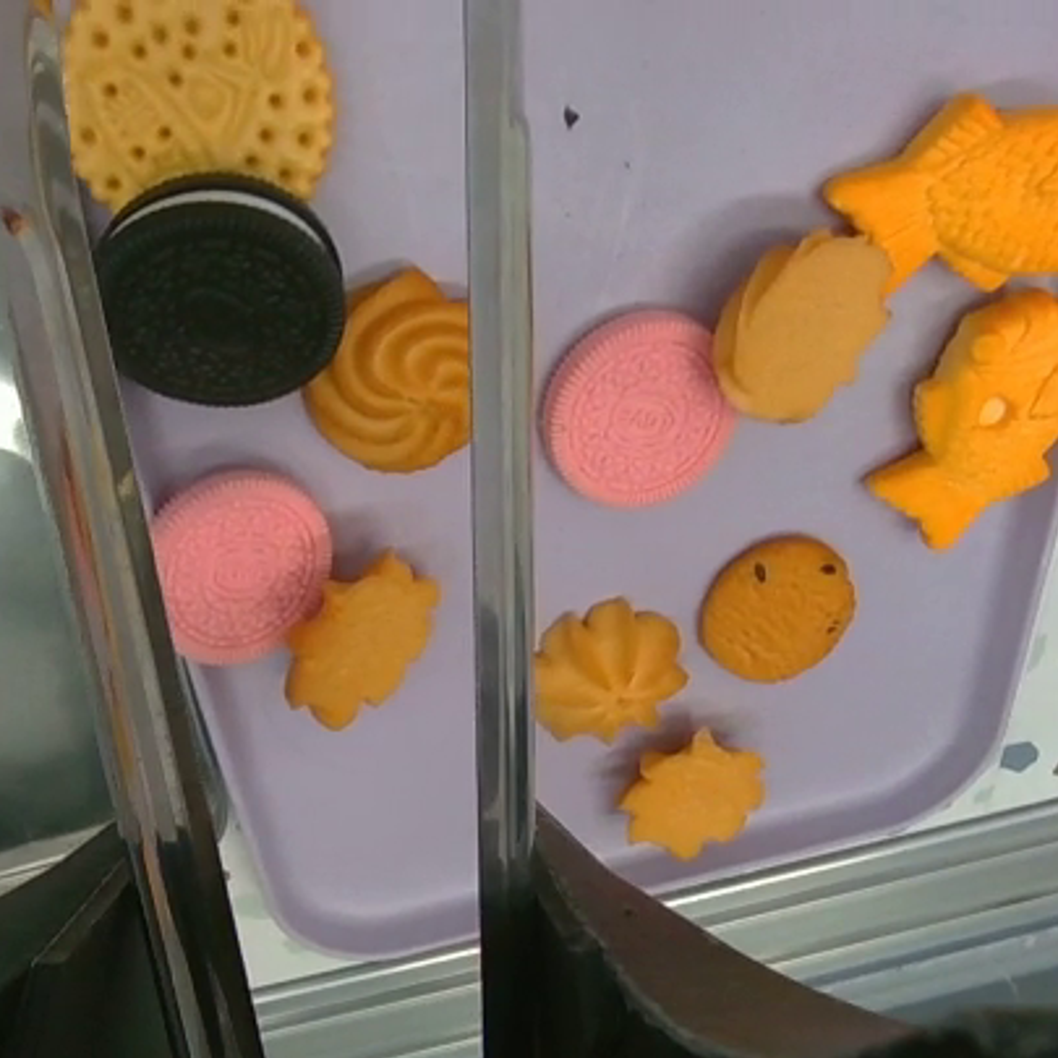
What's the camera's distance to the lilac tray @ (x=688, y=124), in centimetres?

roughly 19.8 centimetres

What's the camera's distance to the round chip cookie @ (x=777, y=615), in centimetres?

roughly 26.1 centimetres

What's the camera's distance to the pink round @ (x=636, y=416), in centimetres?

roughly 22.3 centimetres

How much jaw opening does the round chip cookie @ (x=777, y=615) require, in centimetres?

roughly 3.9 centimetres

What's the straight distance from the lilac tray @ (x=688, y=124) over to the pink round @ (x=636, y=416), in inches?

roughly 2.3 inches

